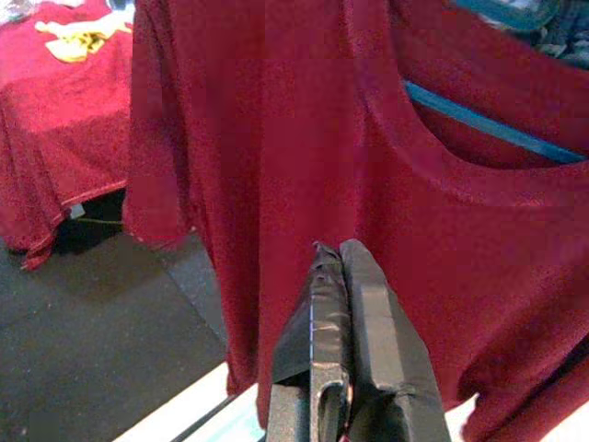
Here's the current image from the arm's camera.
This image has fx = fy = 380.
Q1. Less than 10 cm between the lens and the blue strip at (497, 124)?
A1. No.

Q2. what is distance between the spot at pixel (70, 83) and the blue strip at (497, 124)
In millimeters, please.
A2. It comes to 1131 mm.

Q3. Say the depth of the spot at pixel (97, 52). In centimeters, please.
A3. 106.6 cm or so.

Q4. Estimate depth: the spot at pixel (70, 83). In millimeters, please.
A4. Around 1006 mm.

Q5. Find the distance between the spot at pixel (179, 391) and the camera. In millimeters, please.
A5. Looks like 871 mm.

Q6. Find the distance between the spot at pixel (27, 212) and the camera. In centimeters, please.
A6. Roughly 102.6 cm.

